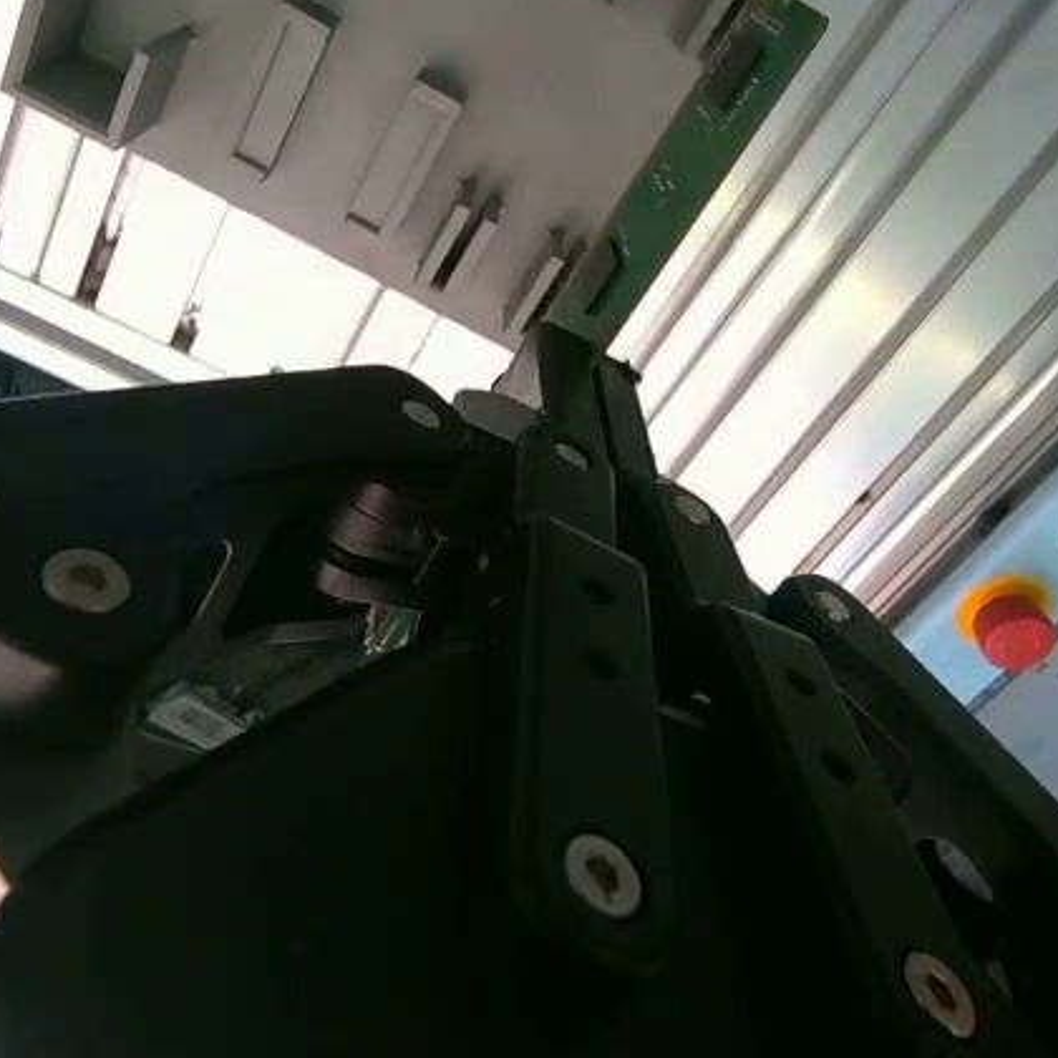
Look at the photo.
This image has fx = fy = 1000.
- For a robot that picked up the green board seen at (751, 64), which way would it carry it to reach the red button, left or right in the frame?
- Right
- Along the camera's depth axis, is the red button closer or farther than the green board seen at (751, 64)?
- Farther
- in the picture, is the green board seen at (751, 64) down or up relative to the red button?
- Up
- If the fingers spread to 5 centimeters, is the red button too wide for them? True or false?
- False
